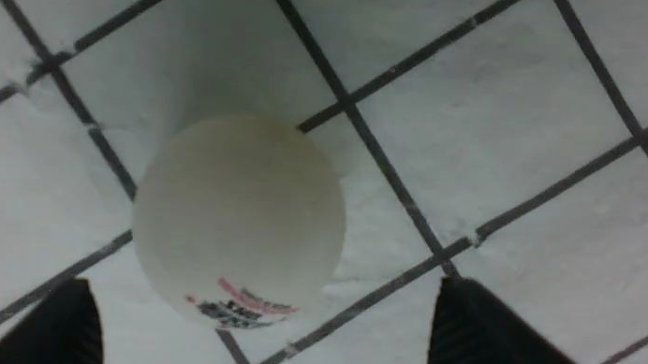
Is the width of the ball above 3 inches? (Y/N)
N.
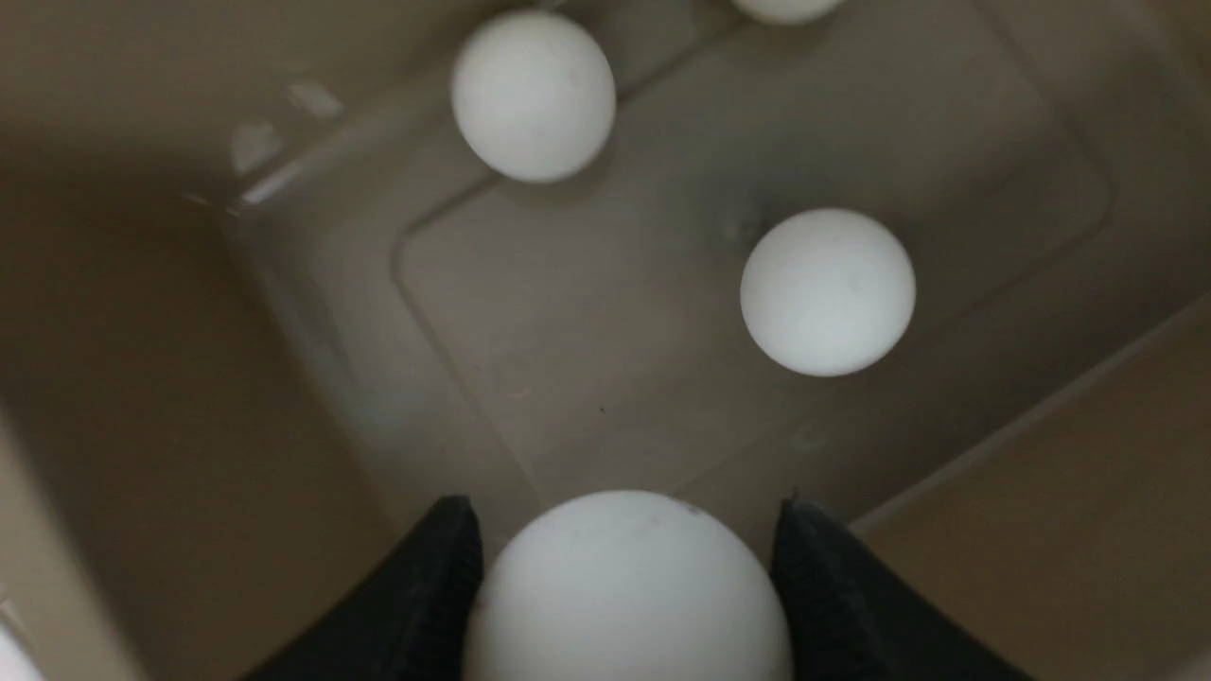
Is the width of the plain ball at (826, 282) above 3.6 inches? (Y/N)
N.
